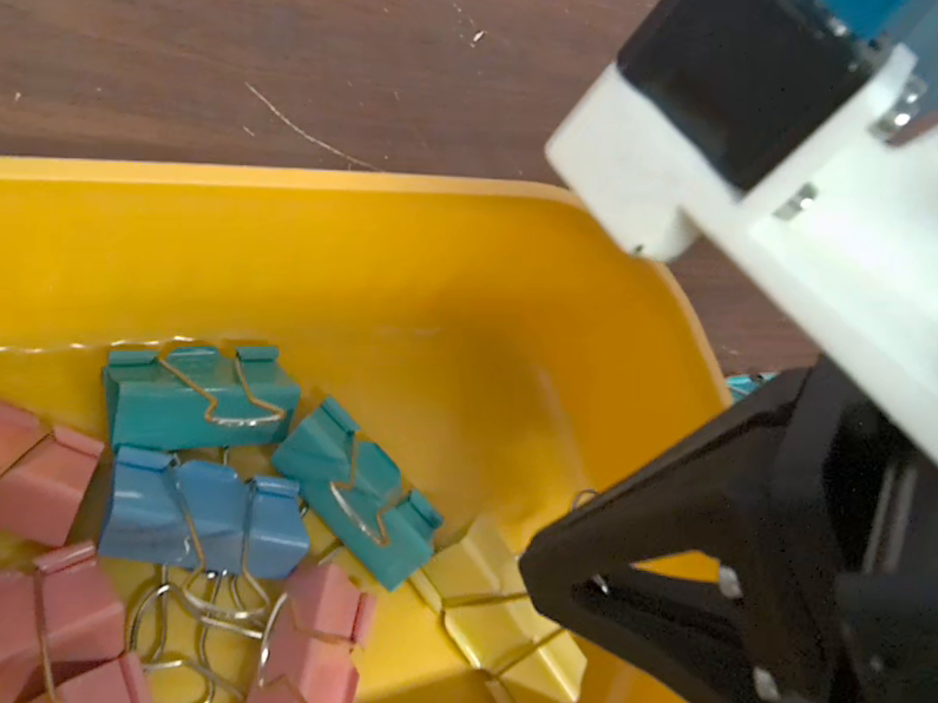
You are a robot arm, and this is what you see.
Q1. width of the teal clip at pixel [382, 517]?
A1. Approx. 27 mm

Q2. Tell me which of the teal clip at pixel [382, 517] and the yellow box at pixel [507, 349] is more distant from the lens.
A2. The yellow box

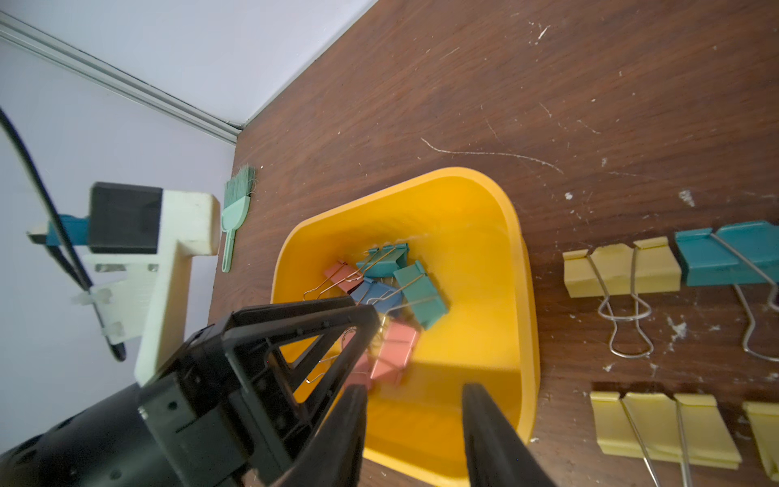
Q3. width of the teal binder clip at pixel [428, 307]?
A3. Approx. 26 mm

Q4. Tell me which of the yellow clip at pixel [658, 271] and the teal binder clip at pixel [428, 307] is more distant from the lens.
A4. The teal binder clip

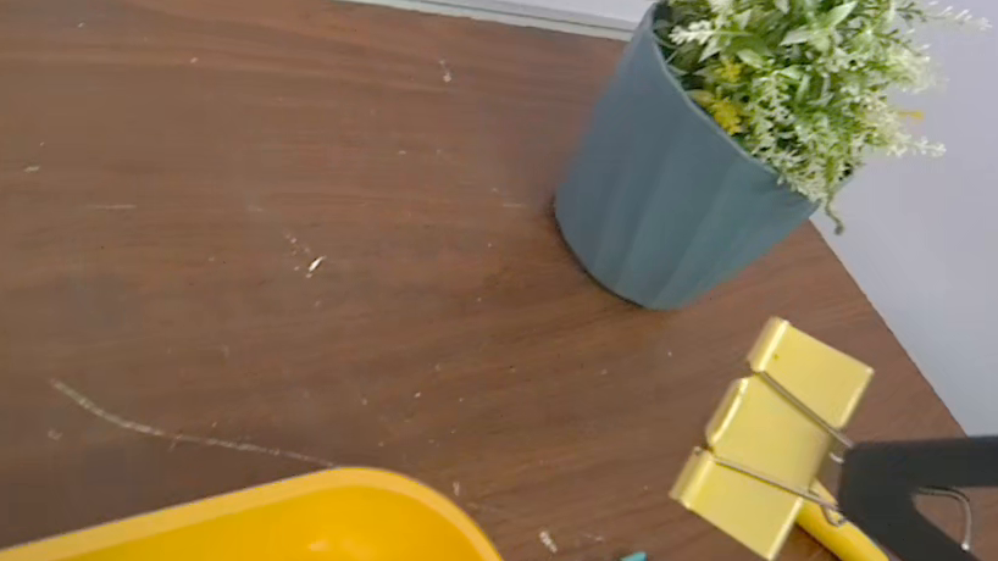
Q5. width of the yellow clip at pixel [749, 473]?
A5. Approx. 27 mm

Q6. Tell me which of the plant pot and the yellow clip at pixel [749, 473] is more distant from the lens.
A6. The plant pot

